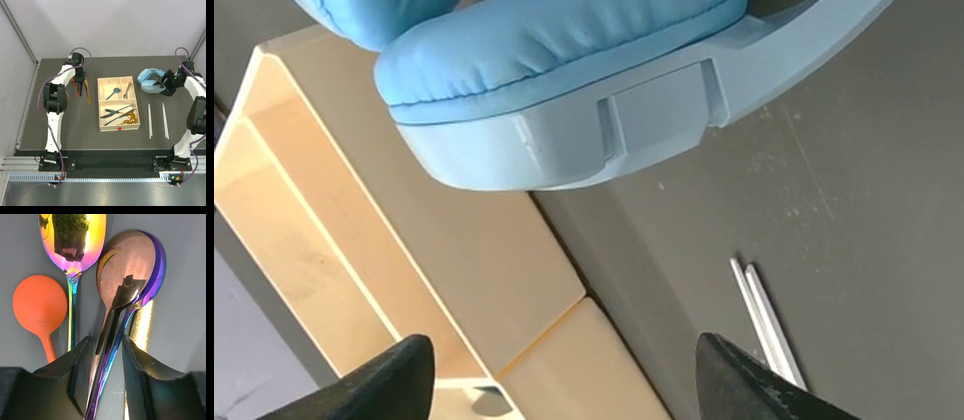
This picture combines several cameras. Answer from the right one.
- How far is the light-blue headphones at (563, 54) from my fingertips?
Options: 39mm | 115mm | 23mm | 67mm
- 67mm
